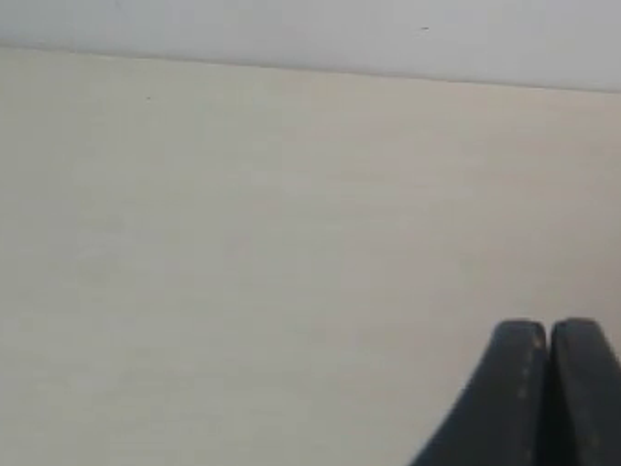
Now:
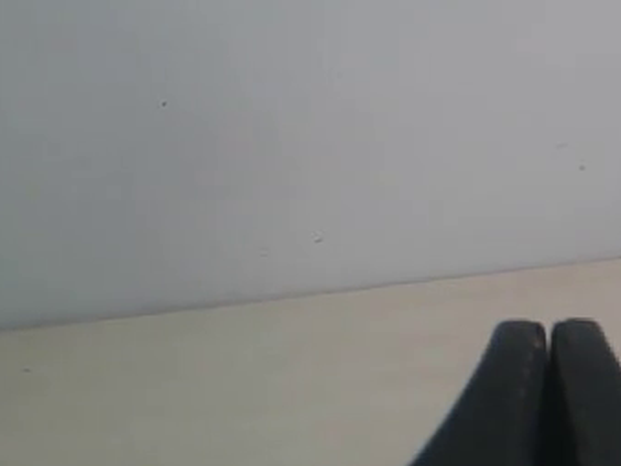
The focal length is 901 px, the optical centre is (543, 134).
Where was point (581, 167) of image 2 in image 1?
out of view
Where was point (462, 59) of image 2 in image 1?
out of view
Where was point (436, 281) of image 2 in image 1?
[528, 90]
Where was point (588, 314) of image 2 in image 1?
out of view
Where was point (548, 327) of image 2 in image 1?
on the gripper
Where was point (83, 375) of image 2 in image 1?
[198, 113]
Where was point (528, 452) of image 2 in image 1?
on the gripper
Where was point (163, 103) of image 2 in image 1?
out of view
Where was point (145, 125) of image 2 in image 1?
out of view
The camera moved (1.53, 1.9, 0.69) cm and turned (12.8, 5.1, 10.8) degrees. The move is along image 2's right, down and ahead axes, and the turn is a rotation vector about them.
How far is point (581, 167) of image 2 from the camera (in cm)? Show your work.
In image 1: out of view, so can't triangulate
Depth ≈ 69.1 cm
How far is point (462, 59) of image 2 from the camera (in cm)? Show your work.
In image 1: out of view, so can't triangulate
Depth ≈ 65.2 cm
